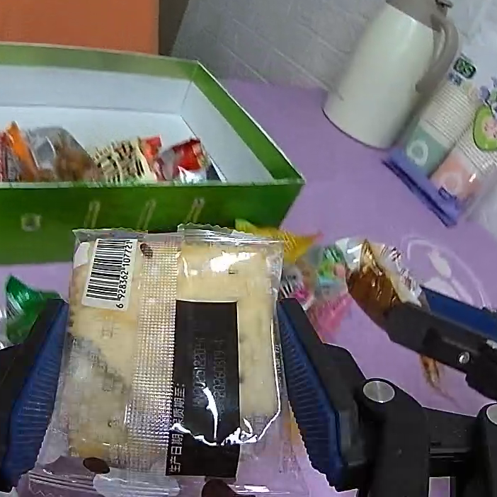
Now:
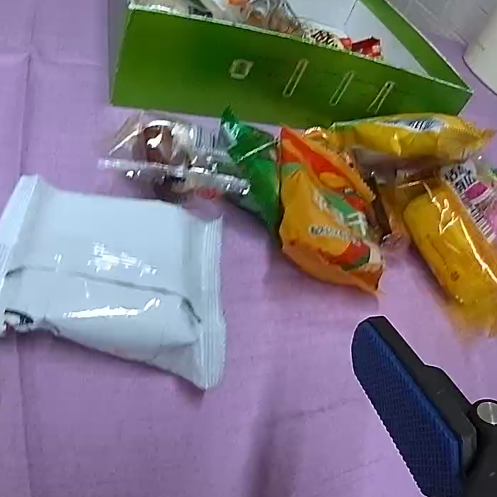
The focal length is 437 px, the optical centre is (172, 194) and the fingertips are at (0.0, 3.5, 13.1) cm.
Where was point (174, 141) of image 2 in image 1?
out of view
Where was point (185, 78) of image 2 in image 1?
out of view
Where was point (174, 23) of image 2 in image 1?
out of view
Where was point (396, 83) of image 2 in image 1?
[206, 199]
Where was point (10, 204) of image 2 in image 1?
out of view
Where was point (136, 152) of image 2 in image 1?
out of view
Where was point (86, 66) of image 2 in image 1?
out of view
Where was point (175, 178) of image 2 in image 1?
out of view
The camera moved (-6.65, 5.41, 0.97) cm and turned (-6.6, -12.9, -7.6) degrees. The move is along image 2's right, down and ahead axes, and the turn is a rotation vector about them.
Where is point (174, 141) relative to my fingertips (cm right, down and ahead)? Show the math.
In image 1: out of view, so can't triangulate
Depth by eye ≈ 20.0 cm
Right of the camera = (x − centre x) × depth ÷ focal length = (174 − 172) × 20.0 ÷ 437 = 0.1 cm
Down from the camera = (y − centre y) × depth ÷ focal length = (141 − 194) × 20.0 ÷ 437 = -2.4 cm
Offset = (right, down, depth) − fingertips = (0.1, -2.4, 20.0) − (0.0, 3.5, 13.1) = (0.1, -5.9, 6.9) cm
Between the fingers? no
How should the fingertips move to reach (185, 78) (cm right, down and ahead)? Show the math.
In image 1: out of view, so can't triangulate
Depth by eye ≈ 25.4 cm
Right of the camera ≈ 0.7 cm
Down from the camera ≈ -6.9 cm
Offset = (right, down, depth) − fingertips = (0.7, -6.9, 25.4) − (0.0, 3.5, 13.1) = (0.7, -10.4, 12.3) cm
Between the fingers? no
